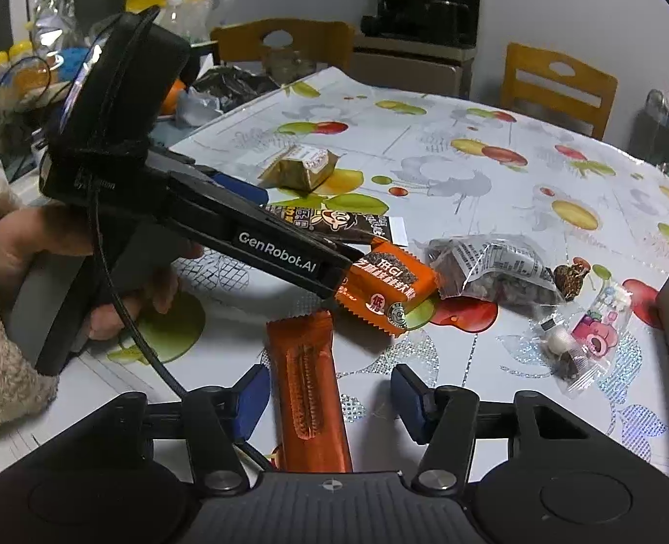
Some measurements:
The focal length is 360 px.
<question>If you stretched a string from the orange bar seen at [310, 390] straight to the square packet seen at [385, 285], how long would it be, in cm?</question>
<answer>Just about 7.4 cm.</answer>
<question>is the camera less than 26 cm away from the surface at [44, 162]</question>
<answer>Yes</answer>
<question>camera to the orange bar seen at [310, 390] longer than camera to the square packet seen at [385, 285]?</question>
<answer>No</answer>
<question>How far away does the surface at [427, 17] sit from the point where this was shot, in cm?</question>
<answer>I'd say 105.6 cm.</answer>
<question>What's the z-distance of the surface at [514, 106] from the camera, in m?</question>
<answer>It's 1.133 m away.</answer>
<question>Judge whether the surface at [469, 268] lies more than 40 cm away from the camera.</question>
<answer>No</answer>
